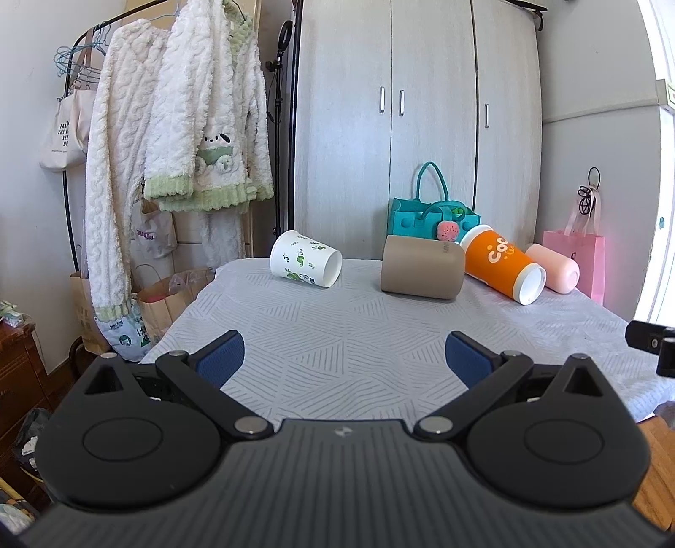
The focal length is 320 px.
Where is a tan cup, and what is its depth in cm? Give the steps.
Pixel: (420, 267)
Endpoints: (382, 262), (464, 272)
Span in pixels = √((464 - 382)² + (272 - 262)²) = 83 px
Actual span ≈ 10.4 cm
Depth = focal length × actual span / span in pixels = 320 × 10.4 / 83 = 40.1 cm
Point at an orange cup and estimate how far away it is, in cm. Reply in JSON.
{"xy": [495, 261], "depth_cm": 41.3}
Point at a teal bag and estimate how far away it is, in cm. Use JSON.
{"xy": [411, 217], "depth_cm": 94.2}
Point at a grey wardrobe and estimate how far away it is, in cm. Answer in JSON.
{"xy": [399, 86], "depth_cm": 100.7}
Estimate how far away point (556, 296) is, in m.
0.415
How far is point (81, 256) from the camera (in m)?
0.954
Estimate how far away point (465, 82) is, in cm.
101.7
